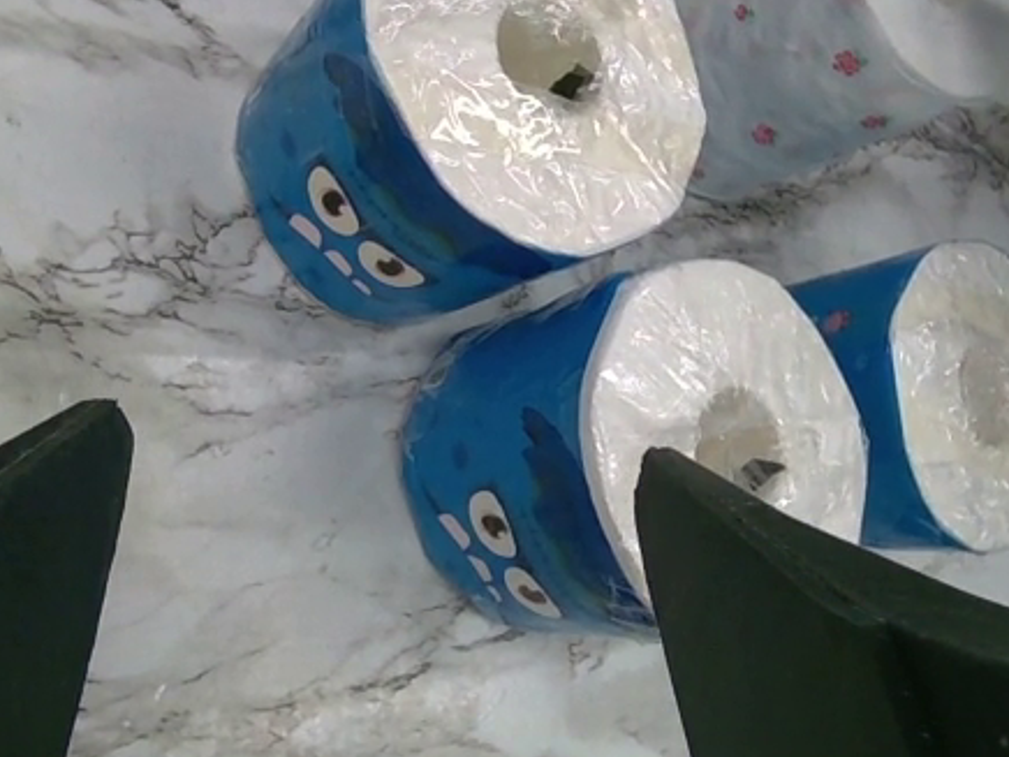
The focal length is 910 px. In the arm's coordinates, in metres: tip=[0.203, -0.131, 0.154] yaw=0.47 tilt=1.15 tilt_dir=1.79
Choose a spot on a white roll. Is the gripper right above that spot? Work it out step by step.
White roll: pixel (852, 5)
Spot straight below the gripper: (152, 506)
Offset right in the image ≈ 0.195 m
Offset up in the image ≈ 0.166 m
Image right, in the arm's axes = (cos(yaw), sin(yaw)) = (cos(0.47), sin(0.47)) = (0.892, 0.453)
Image up, in the arm's axes = (-sin(yaw), cos(yaw)) = (-0.453, 0.892)
Move = offset right * image right + offset up * image up = 0.195 * (0.892, 0.453) + 0.166 * (-0.453, 0.892) = (0.099, 0.236) m
Goal = tip + move = (0.203, -0.131) + (0.099, 0.236) = (0.302, 0.105) m
Distance to move = sqrt(0.099^2 + 0.236^2) = 0.256 m
Lined up (within 0.02 m)? 0.256 >= 0.02, so no
